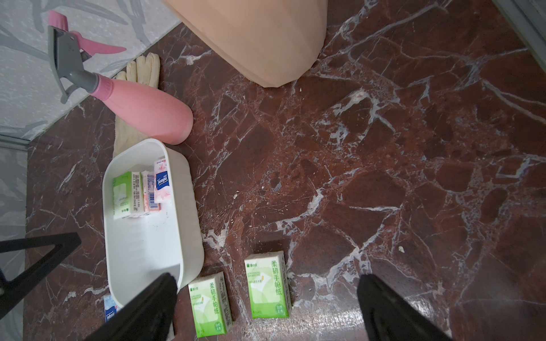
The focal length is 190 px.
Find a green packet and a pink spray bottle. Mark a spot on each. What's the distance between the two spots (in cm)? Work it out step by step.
Green packet: at (264, 265), depth ~ 26.8 cm
Pink spray bottle: at (158, 115), depth ~ 32.2 cm
Gap in the image plane ~ 27.7 cm
Depth gap = 32.2 - 26.8 = 5.4 cm
Straight-line distance = sqrt(gap in the image plane**2 + depth gap**2) = sqrt(27.7**2 + 5.4**2) = 28.2 cm
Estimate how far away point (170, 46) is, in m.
0.440
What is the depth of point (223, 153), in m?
0.350
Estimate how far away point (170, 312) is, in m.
0.089
